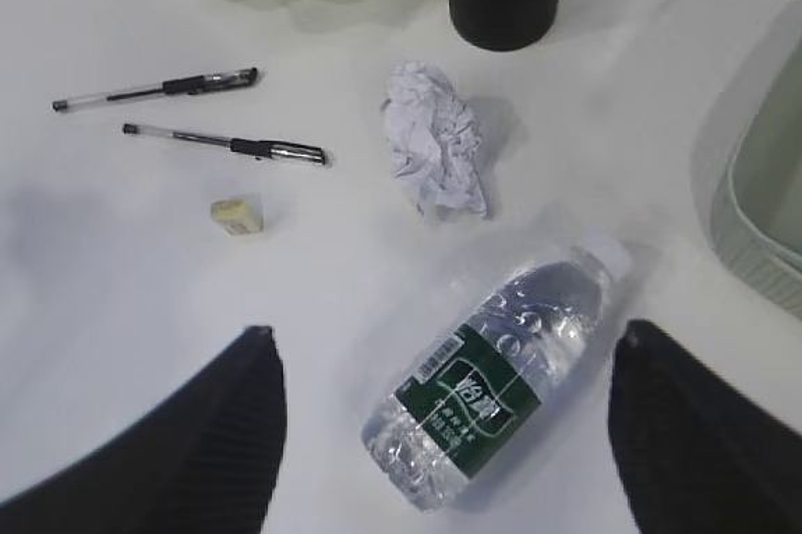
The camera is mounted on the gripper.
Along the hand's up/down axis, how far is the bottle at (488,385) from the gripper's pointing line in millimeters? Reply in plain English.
Looks like 158 mm down.

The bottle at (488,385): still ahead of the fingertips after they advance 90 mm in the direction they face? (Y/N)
Y

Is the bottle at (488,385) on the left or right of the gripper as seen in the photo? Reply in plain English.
Pretty sure it's right.

